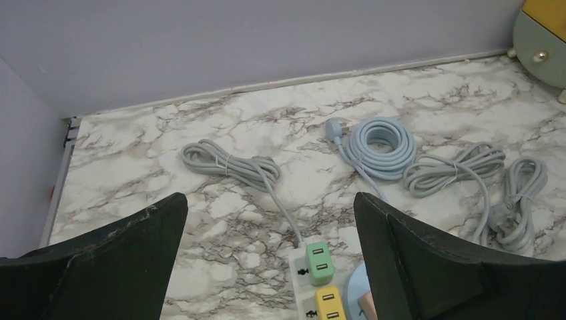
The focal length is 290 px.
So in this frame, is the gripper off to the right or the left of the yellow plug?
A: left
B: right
A
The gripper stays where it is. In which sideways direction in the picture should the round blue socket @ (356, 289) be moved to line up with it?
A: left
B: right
A
